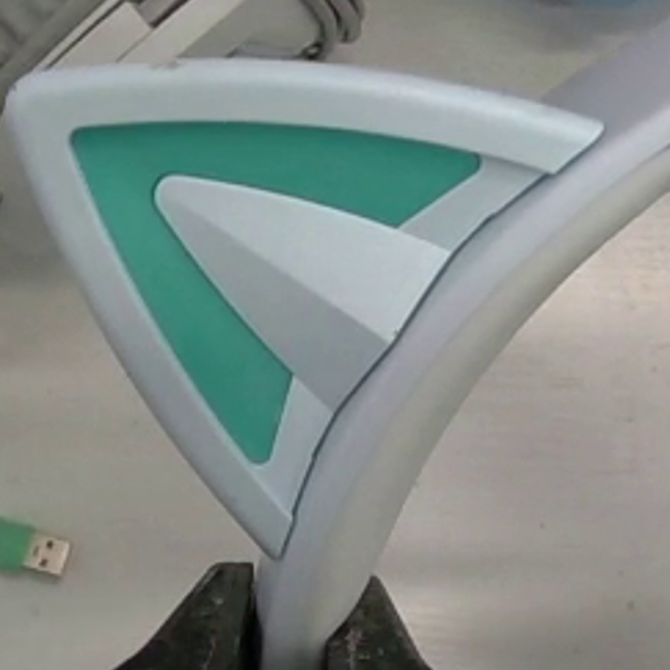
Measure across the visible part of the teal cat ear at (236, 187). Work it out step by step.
True size ~ 3.9 cm
Opposite edges: (84, 72), (409, 319)
Apparent size = sqrt((409 - 84)**2 + (319 - 72)**2) = 408 px
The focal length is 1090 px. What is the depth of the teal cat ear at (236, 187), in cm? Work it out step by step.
Distance from the camera = focal length * true size / apparent size = 1090 * 3.9 / 408 = 10.4 cm
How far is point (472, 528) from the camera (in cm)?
36.0
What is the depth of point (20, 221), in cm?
27.6
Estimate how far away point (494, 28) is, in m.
0.348
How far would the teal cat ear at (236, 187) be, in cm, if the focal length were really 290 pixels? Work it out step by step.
Distance from the camera = focal length * true size / apparent size = 290 * 3.9 / 408 = 2.8 cm
